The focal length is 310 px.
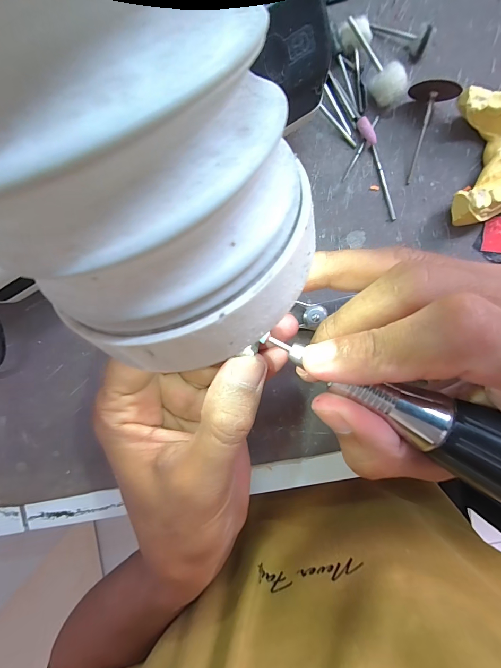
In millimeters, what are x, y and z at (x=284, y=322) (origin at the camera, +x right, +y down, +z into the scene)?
(13, -5, 119)

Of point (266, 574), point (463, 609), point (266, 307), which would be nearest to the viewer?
point (266, 307)

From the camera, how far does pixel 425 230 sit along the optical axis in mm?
185

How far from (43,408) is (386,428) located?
0.628ft

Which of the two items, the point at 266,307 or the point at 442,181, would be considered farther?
the point at 442,181

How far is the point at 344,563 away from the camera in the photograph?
0.663 feet

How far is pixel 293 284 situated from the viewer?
0.209 feet

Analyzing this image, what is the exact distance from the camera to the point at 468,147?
0.601 feet

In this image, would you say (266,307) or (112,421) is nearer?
(266,307)

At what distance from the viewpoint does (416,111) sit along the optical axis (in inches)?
7.17

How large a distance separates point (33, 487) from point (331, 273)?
0.21 metres

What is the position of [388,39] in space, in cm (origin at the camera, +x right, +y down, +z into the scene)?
(7.8, -16.7, 17.8)

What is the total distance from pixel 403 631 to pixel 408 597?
0.062 feet

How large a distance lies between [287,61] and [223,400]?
136 mm

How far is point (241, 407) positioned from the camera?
0.377 feet

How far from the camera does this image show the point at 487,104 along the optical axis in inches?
6.44

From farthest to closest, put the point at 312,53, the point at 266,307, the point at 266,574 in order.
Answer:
the point at 266,574 > the point at 312,53 > the point at 266,307

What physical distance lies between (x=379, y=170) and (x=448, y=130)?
0.153 ft

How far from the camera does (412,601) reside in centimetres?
16.9

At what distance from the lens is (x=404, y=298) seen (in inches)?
3.61

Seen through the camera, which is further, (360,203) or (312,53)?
(360,203)

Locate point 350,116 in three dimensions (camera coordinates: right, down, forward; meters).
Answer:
(0.056, -0.123, 0.178)

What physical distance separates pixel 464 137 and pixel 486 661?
0.27 m
